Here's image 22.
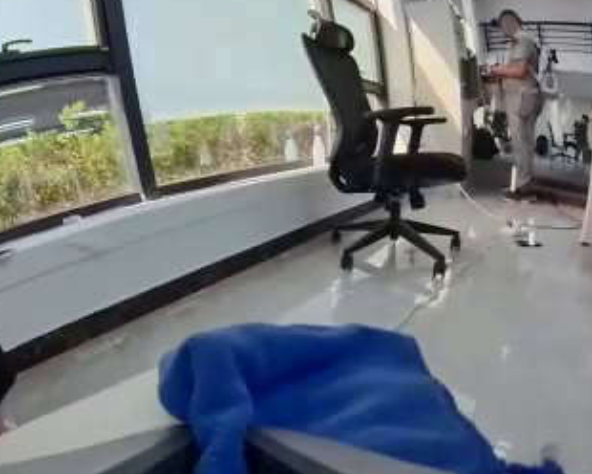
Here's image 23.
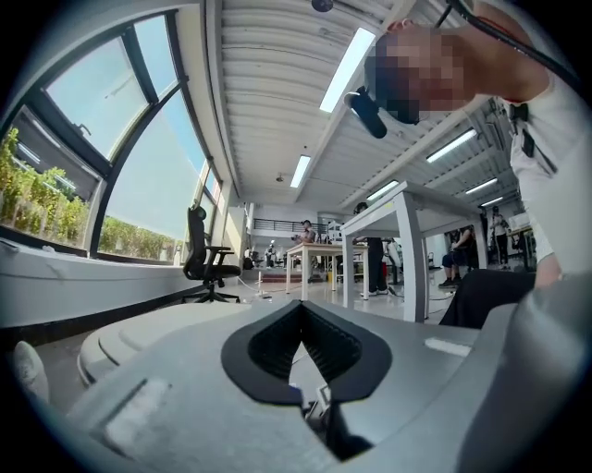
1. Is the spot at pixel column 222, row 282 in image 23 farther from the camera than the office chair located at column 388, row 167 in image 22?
Yes.
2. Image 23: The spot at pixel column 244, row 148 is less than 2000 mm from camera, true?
No.
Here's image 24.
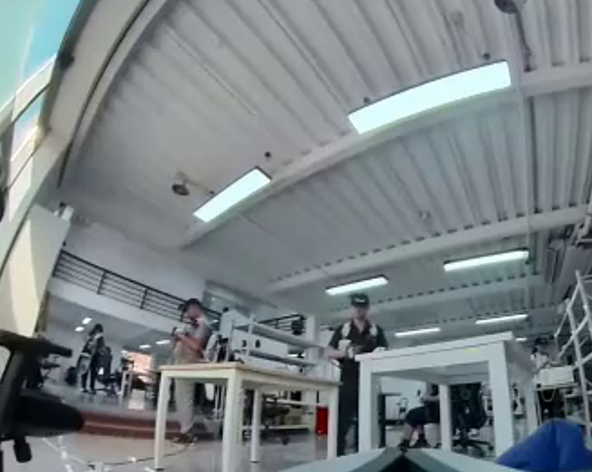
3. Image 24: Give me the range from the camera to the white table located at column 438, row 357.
Approximately 701 mm.
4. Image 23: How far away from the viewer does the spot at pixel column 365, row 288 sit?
Approximately 1701 mm.
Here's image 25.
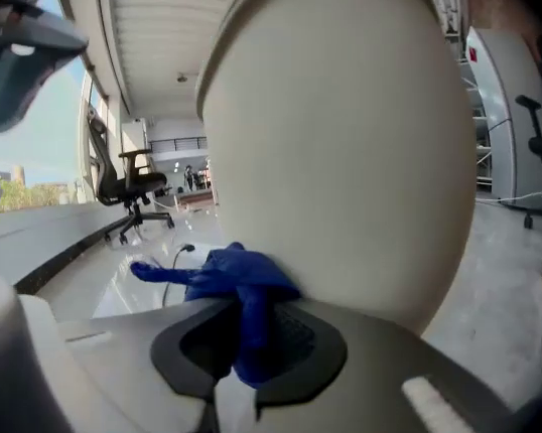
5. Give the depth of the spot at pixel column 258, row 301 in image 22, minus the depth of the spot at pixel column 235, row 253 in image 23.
-1934 mm.
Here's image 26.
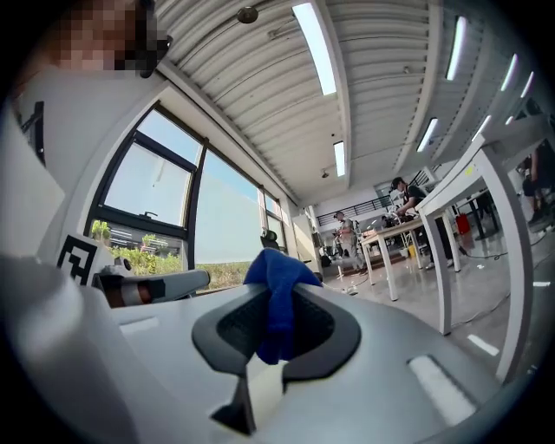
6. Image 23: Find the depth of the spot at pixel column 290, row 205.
Approximately 4976 mm.
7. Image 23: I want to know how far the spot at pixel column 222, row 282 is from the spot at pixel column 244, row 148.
Approximately 2734 mm.
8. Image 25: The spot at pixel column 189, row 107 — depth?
Approximately 3286 mm.
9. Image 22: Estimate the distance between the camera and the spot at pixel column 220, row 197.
Approximately 1186 mm.
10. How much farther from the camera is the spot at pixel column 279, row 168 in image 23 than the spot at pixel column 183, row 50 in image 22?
2087 mm.
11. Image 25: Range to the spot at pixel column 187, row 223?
Approximately 1176 mm.
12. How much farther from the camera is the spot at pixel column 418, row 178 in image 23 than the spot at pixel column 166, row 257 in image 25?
2624 mm.
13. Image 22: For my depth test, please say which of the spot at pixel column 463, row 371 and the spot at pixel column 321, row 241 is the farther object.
The spot at pixel column 321, row 241.
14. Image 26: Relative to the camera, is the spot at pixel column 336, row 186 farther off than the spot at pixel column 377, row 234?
Yes.
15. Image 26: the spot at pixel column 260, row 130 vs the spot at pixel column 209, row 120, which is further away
The spot at pixel column 260, row 130.
